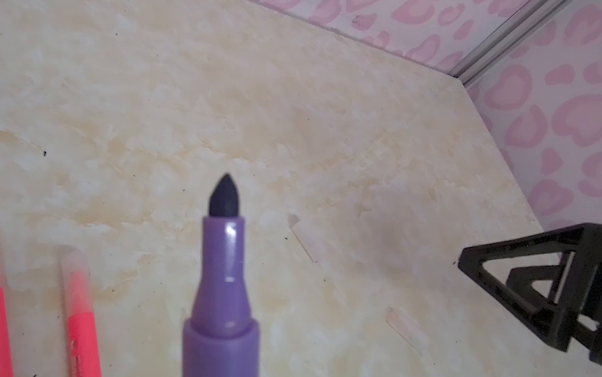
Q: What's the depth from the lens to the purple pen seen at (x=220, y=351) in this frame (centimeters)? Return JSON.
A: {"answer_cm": 6}
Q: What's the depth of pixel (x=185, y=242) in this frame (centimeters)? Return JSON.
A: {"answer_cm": 28}
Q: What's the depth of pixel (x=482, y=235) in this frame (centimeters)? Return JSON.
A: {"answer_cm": 55}
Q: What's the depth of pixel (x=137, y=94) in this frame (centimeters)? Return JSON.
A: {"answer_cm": 32}
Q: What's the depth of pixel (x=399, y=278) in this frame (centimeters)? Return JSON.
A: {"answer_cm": 41}
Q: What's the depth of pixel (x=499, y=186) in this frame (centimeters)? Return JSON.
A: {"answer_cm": 66}
